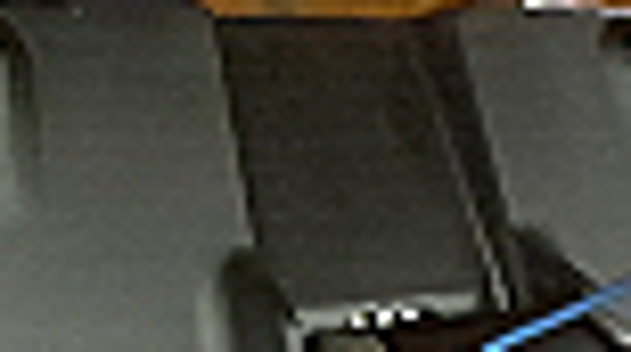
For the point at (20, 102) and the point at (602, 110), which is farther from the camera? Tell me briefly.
the point at (602, 110)
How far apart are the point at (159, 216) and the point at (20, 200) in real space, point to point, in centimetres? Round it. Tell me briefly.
Somewhere around 8 cm.
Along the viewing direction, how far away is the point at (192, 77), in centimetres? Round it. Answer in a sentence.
That's 48 cm.
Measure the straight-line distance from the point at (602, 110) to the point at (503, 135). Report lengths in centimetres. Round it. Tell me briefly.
About 10 cm apart.
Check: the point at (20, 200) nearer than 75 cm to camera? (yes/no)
Yes
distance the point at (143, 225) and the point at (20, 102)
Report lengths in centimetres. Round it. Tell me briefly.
Somewhere around 10 cm.
